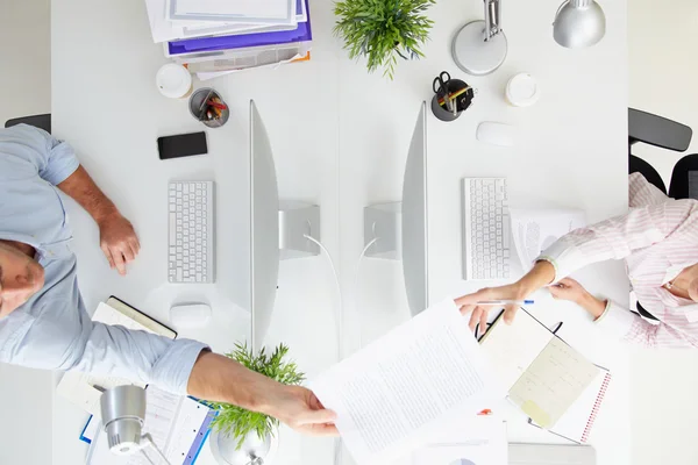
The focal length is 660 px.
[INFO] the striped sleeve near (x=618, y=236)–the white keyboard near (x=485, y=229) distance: 32 cm.
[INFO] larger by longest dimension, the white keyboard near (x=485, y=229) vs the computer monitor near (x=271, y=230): The computer monitor.
